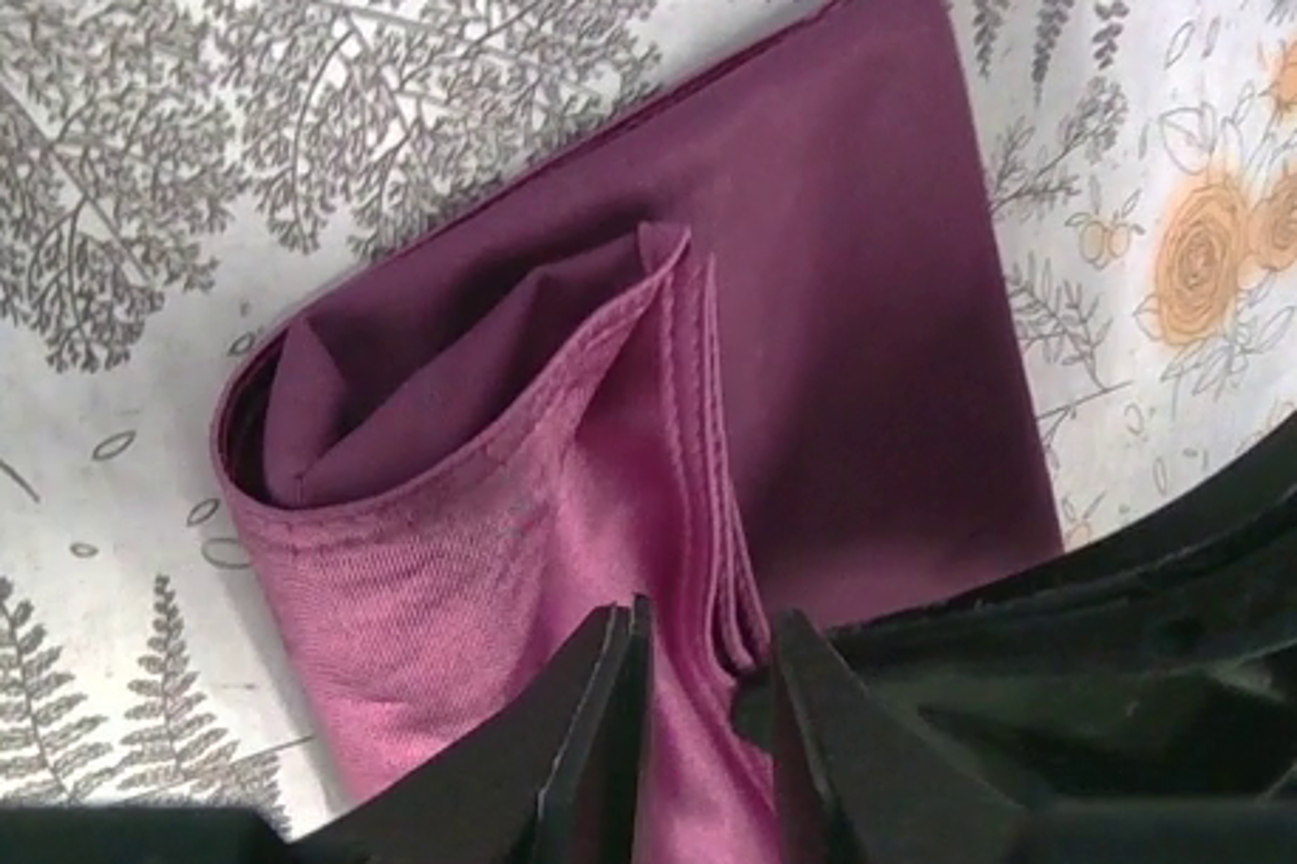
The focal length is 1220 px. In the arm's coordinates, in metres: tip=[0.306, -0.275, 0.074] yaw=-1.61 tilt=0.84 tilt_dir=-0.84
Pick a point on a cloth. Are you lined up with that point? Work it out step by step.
Cloth: at (658, 395)
Going straight down, the gripper lands at: (504, 509)
Error right in the image ≈ 0.030 m
Error up in the image ≈ 0.013 m
Image right, in the arm's axes = (cos(yaw), sin(yaw)) = (cos(-1.61), sin(-1.61)) = (-0.039, -0.999)
Image up, in the arm's axes = (-sin(yaw), cos(yaw)) = (0.999, -0.039)
Move = error right × image right + error up × image up = 0.030 × (-0.039, -0.999) + 0.013 × (0.999, -0.039) = (0.012, -0.030) m
Target = tip + move = (0.306, -0.275) + (0.012, -0.030) = (0.318, -0.305) m
Distance to move = √(0.012² + (-0.030)²) = 0.032 m
Lined up (within 0.02 m)? 0.032 ≥ 0.02, so no
